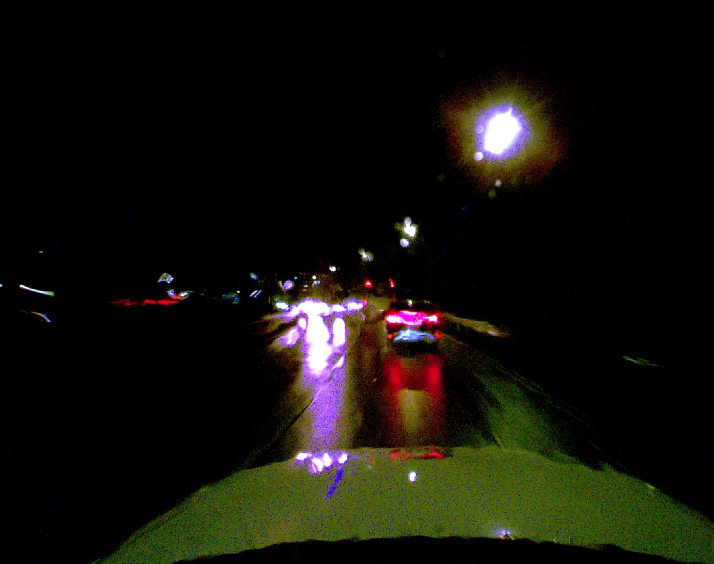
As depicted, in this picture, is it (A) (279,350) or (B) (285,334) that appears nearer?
(A) (279,350)

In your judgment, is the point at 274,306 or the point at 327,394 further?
the point at 274,306

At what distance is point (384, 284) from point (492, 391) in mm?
24519

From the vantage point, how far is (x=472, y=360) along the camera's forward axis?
30.6 feet

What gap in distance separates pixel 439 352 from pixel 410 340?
945mm

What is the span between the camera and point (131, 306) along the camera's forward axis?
27027mm

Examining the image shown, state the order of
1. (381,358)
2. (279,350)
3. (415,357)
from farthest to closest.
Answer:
1. (279,350)
2. (415,357)
3. (381,358)

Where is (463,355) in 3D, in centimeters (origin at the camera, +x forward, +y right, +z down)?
(1040, 295, 201)

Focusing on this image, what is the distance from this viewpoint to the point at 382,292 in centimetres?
3057

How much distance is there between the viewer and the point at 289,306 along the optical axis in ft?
111

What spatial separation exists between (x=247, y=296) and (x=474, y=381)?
32417 mm

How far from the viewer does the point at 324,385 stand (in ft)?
24.6

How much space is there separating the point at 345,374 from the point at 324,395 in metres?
1.81

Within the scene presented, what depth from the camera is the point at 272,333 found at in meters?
18.7

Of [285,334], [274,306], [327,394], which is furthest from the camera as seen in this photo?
[274,306]

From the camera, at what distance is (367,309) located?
100.0ft

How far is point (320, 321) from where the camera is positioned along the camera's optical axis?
34906 millimetres

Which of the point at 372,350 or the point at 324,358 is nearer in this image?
the point at 324,358

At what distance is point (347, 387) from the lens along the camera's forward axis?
23.6 feet

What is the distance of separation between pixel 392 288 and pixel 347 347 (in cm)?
1775

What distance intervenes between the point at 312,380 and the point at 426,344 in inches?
179

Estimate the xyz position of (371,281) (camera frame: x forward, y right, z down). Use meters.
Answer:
(30.70, 1.18, -0.06)

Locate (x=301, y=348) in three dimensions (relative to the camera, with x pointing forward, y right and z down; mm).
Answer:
(13108, -1795, 2177)
